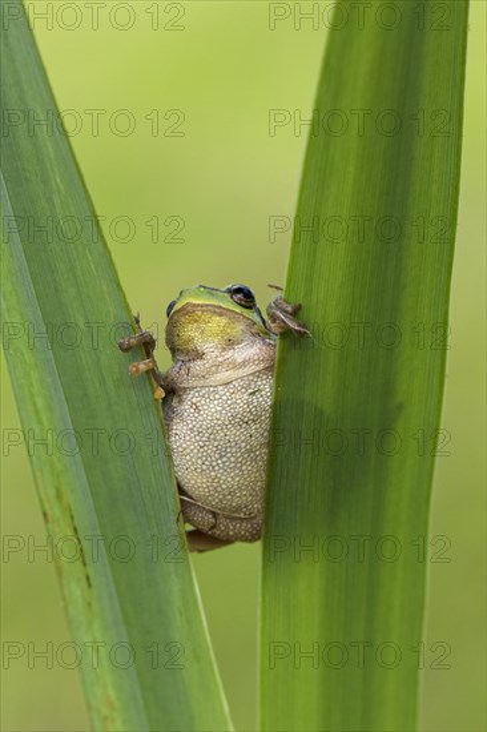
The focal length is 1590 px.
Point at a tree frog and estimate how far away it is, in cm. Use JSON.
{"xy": [217, 405], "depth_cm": 24.4}
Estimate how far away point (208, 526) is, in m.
0.25
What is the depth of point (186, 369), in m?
0.25
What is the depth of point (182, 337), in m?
0.25
